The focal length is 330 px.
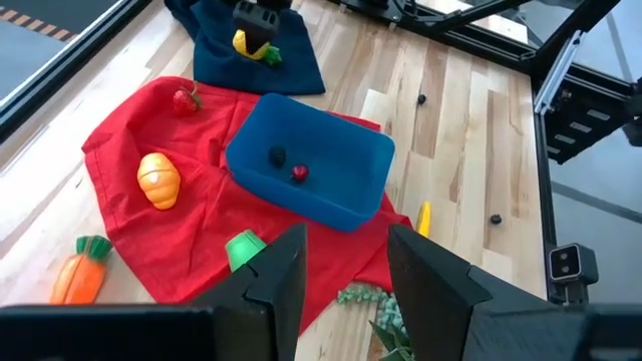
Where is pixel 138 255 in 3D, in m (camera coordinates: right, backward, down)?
(-0.206, -0.361, 0.080)

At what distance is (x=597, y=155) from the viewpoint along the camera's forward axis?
6.304ft

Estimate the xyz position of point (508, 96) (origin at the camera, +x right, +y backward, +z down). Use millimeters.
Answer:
(365, -635, -171)

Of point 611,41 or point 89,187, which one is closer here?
point 89,187

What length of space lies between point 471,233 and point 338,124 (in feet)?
0.811

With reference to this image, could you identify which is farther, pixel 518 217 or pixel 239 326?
pixel 518 217

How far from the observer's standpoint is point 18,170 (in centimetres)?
38.3

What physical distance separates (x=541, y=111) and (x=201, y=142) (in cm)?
62.7

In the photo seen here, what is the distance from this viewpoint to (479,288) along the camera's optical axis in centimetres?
6.3

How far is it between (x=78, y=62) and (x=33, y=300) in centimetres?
33.4

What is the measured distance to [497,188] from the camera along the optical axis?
51.7 cm

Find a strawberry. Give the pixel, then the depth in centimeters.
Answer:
[185, 98], 44.6 centimeters

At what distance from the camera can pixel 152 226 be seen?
377mm

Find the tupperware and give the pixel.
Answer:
[341, 191]

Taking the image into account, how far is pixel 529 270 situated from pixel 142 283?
49.8 cm

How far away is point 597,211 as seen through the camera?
1.703m

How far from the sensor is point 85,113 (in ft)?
1.433

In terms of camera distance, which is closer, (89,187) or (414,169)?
(89,187)

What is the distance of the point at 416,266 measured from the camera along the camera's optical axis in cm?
8.1
